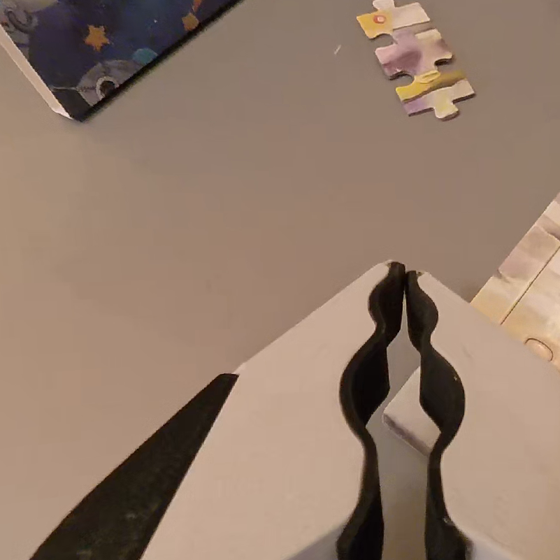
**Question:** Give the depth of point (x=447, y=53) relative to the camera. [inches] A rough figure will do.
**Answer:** 10 in.

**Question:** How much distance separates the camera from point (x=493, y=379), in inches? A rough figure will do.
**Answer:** 4 in.

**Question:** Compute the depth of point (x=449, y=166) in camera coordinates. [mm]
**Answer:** 217 mm.

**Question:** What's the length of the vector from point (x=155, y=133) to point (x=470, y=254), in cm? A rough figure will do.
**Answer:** 13 cm.

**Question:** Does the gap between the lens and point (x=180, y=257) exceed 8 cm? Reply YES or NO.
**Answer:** YES.

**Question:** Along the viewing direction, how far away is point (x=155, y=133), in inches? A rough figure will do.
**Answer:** 9 in.

